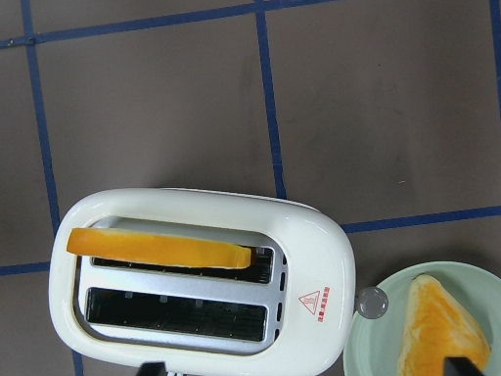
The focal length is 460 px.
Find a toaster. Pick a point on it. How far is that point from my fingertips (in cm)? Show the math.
Where the fingertips would meet: at (301, 368), depth: about 16.0 cm
Toaster: at (271, 319), depth: about 32.6 cm
Ahead = object depth - fingertip depth = 32.6 - 16.0 = 16.6 cm
Right of the fingertips: about -0.9 cm
Down from the fingertips: about 2.5 cm
Total distance = sqrt(ahead^2 + right^2 + down^2) = sqrt(16.6^2 + (-0.9)^2 + 2.5^2) = 16.8 cm
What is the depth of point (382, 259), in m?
0.482
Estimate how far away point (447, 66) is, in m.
0.464
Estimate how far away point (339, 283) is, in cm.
31.9
